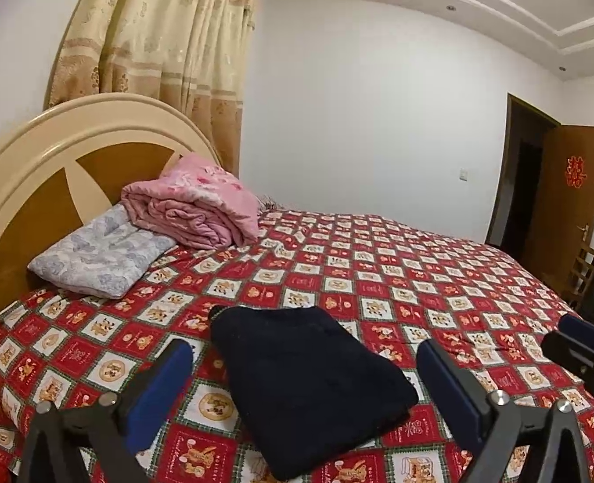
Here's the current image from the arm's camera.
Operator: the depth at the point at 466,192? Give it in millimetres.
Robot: 2197
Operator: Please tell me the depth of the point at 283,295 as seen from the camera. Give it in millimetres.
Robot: 646
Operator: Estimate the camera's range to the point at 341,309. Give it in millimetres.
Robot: 615
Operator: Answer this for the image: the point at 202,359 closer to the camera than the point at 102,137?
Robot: Yes.
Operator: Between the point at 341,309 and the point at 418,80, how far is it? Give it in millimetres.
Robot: 2315
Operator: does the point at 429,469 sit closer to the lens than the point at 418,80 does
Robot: Yes.
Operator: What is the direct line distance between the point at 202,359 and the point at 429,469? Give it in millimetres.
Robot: 396
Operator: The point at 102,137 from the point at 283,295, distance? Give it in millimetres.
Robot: 785
